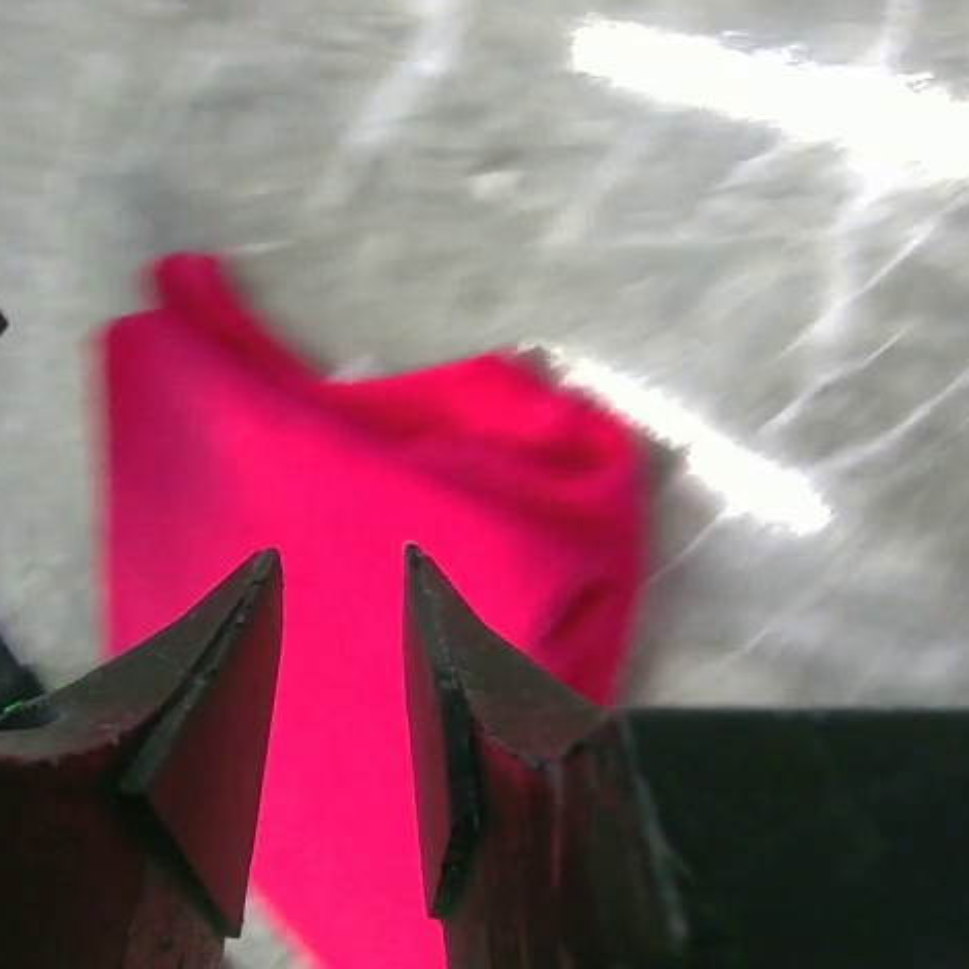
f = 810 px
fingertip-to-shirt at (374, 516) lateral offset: right by 0.6 cm
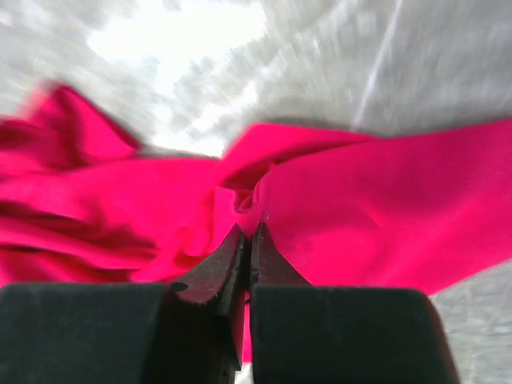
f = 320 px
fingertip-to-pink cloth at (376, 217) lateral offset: right by 6.7 cm
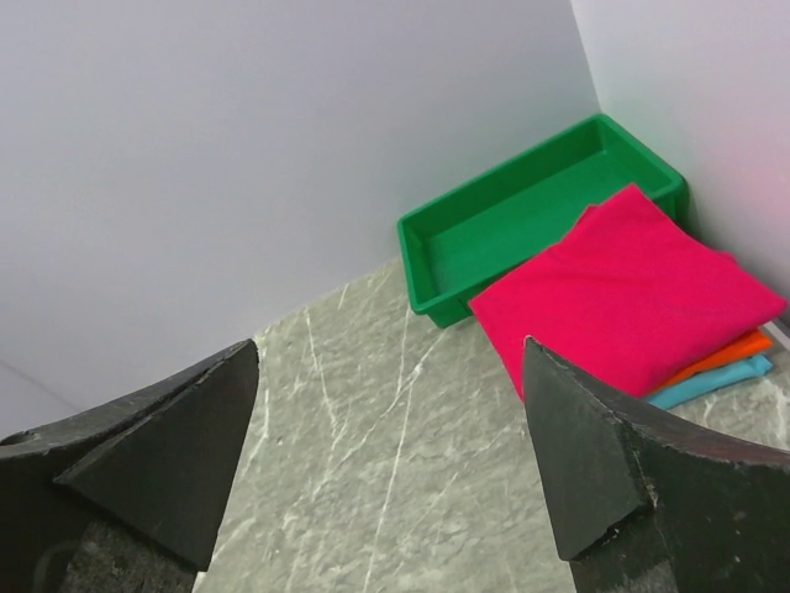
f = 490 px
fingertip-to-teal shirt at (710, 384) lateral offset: right by 29.1 cm
